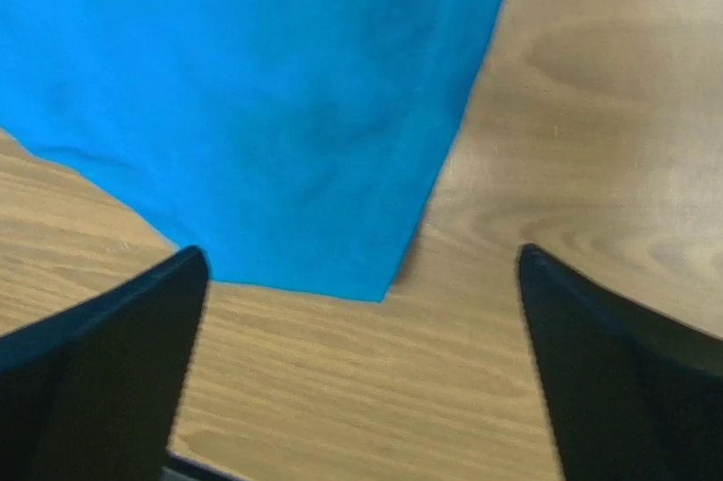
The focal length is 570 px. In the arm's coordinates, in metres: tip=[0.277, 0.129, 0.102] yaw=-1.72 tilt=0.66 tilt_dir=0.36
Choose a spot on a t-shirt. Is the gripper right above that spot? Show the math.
T-shirt: at (214, 62)
Going straight down, the gripper lands at: (449, 170)
Error right in the image ≈ -0.106 m
Error up in the image ≈ 0.042 m
Image right, in the arm's axes = (cos(yaw), sin(yaw)) = (cos(-1.72), sin(-1.72)) = (-0.149, -0.989)
Image up, in the arm's axes = (-sin(yaw), cos(yaw)) = (0.989, -0.149)
Move = error right × image right + error up × image up = -0.106 × (-0.149, -0.989) + 0.042 × (0.989, -0.149) = (0.057, 0.099) m
Goal = tip + move = (0.277, 0.129) + (0.057, 0.099) = (0.334, 0.228) m
Distance to move = √(0.057² + 0.099²) = 0.114 m
Lined up (within 0.02 m)? 0.114 ≥ 0.02, so no
